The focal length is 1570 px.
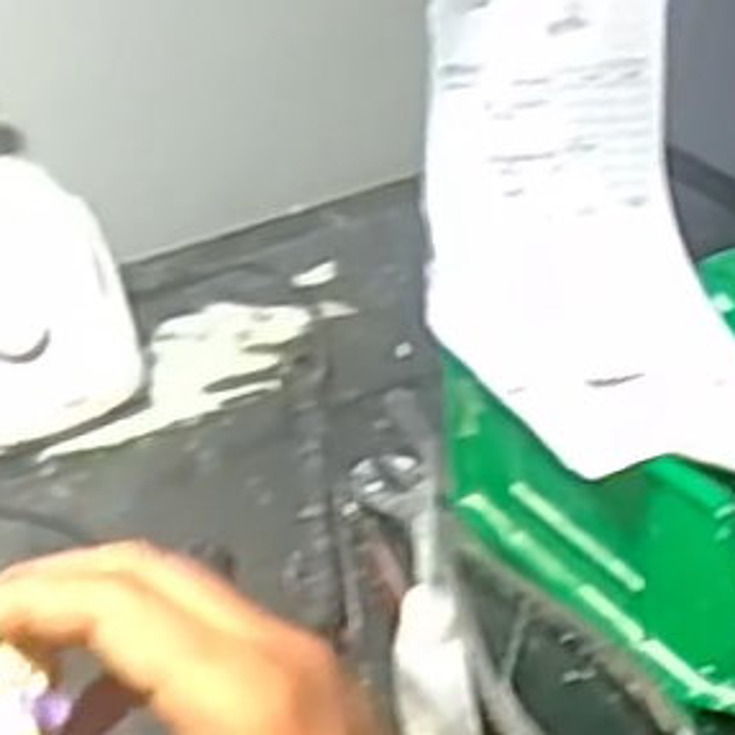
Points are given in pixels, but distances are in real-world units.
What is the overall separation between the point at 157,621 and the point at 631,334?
23.1cm

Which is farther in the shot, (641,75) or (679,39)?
(679,39)

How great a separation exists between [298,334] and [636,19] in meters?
0.24

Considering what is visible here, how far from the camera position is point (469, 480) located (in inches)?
23.61

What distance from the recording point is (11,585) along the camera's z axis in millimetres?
408

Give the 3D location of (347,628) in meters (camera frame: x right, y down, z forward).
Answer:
(-0.007, 0.090, 0.546)

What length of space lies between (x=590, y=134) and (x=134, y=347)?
22.5 centimetres

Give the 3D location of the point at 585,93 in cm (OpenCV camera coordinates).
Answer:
(7.7, -9.6, 55.1)

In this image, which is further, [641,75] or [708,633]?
[641,75]

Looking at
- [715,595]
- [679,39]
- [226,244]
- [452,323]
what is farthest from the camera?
[679,39]

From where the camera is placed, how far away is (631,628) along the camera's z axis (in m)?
0.53

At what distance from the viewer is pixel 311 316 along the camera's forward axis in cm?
73.1

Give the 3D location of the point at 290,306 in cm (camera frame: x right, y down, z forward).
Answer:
(-3.5, -2.8, 73.8)

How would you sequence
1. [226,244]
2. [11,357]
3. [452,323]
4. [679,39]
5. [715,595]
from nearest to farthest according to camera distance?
1. [715,595]
2. [452,323]
3. [11,357]
4. [226,244]
5. [679,39]

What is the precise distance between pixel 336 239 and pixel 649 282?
0.884 feet

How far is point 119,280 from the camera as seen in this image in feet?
2.20

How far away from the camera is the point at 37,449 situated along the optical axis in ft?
2.14

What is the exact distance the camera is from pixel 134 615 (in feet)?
1.26

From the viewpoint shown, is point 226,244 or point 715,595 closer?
point 715,595

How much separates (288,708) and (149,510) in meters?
0.26

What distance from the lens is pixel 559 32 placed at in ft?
1.79

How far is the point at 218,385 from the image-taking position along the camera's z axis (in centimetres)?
69.5

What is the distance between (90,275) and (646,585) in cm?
27.5
